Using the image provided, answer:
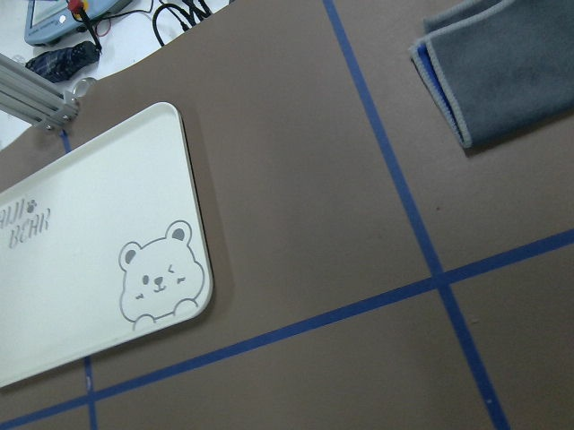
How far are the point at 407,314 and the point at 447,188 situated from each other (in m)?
0.111

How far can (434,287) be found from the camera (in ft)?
1.101

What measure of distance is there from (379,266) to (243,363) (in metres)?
0.157

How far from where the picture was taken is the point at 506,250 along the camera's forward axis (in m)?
0.320

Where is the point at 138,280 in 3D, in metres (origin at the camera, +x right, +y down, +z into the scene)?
(-0.167, 0.075, 0.464)

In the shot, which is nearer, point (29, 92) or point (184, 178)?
point (184, 178)

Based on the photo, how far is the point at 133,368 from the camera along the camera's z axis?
44.1 centimetres

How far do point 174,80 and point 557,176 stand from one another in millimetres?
429

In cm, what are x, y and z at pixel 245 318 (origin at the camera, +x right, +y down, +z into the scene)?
(-4.1, 10.1, 40.0)

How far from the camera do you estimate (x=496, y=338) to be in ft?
1.013

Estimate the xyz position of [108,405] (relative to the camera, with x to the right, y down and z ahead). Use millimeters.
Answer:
(-193, 205, 443)

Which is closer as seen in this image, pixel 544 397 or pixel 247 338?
pixel 544 397

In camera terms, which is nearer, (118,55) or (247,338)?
(247,338)

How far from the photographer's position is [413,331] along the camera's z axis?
33.4 cm

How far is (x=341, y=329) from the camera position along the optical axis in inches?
14.13

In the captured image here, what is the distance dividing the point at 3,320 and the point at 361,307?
1.582 ft

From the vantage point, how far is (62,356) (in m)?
0.483

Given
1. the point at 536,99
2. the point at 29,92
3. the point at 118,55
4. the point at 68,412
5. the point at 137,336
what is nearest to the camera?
the point at 536,99

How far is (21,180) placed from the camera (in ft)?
1.986

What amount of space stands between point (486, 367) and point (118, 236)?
15.97 inches

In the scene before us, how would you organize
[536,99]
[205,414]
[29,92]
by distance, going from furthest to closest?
[29,92]
[205,414]
[536,99]

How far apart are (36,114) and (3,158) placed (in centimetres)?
13.3

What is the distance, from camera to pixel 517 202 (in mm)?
325
